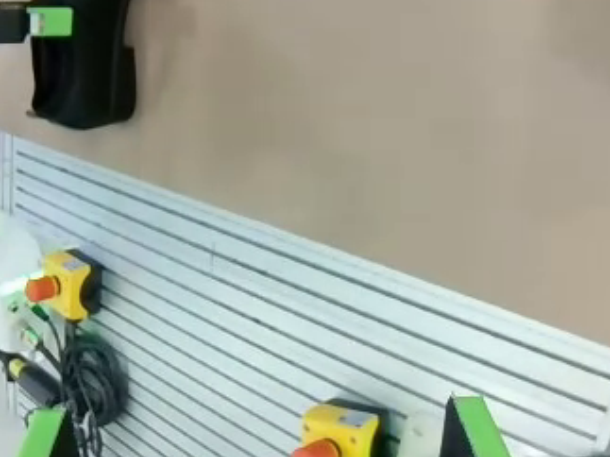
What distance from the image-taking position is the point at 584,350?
553 mm

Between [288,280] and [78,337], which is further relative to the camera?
[78,337]

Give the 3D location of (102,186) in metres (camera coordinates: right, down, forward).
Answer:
(-0.280, -0.059, 0.922)

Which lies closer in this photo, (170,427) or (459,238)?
(459,238)

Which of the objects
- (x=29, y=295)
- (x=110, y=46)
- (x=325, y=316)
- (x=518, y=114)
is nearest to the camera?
(x=518, y=114)

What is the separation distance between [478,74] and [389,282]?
27.8 cm

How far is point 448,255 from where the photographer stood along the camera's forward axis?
474 mm

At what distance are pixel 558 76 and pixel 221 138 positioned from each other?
0.964ft

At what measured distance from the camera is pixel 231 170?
0.584 m

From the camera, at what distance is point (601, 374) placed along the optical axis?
1.792 feet

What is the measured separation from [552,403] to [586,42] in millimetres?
333

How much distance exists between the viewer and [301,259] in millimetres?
728

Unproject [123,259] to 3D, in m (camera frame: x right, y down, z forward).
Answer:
(-0.250, 0.043, 0.922)

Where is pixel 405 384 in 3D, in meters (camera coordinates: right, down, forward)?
(0.102, 0.156, 0.673)

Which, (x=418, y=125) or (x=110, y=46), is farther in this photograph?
(x=110, y=46)

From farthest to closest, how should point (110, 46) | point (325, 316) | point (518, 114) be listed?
point (325, 316)
point (110, 46)
point (518, 114)

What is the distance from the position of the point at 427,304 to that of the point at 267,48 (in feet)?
0.928

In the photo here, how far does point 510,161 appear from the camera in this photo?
0.433 metres

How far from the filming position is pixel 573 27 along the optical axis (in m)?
0.391

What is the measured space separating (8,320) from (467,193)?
79.4 cm

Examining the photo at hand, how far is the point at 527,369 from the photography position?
58.8 cm

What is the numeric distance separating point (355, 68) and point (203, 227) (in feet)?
1.236

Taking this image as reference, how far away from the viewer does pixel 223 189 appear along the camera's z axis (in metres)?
0.595
